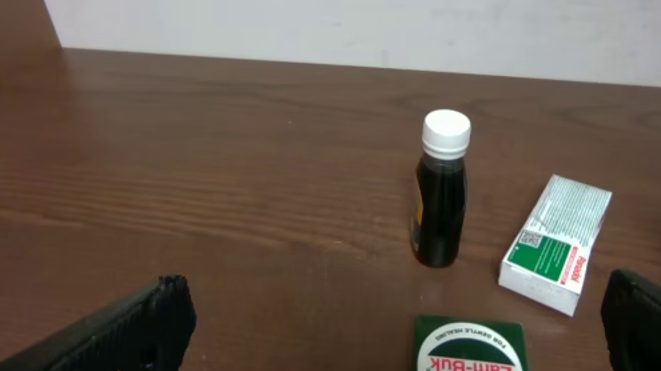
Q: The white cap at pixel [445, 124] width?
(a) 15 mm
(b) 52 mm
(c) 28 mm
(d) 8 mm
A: (c) 28 mm
